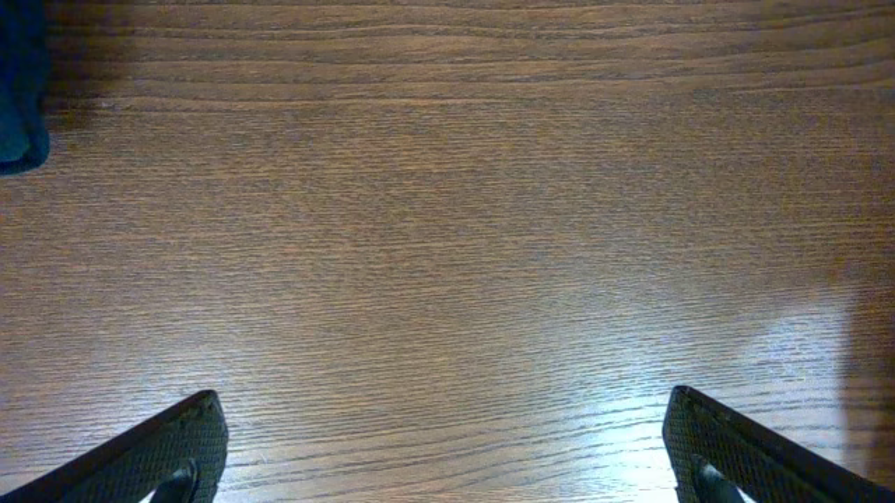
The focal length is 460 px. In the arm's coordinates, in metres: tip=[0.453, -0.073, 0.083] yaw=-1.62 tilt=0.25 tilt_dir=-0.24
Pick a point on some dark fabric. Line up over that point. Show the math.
Dark fabric: at (23, 25)
Spot straight below the gripper: (436, 291)
Offset right in the image ≈ -0.130 m
Offset up in the image ≈ 0.092 m
Image right, in the arm's axes = (cos(yaw), sin(yaw)) = (cos(-1.62), sin(-1.62)) = (-0.049, -0.999)
Image up, in the arm's axes = (-sin(yaw), cos(yaw)) = (0.999, -0.049)
Move = offset right × image right + offset up × image up = -0.130 × (-0.049, -0.999) + 0.092 × (0.999, -0.049) = (0.098, 0.125) m
Goal = tip + move = (0.453, -0.073) + (0.098, 0.125) = (0.551, 0.052) m
Length of the move = √(0.098² + 0.125²) = 0.159 m
Lined up to begin with (within 0.02 m)? 0.159 ≥ 0.02, so no
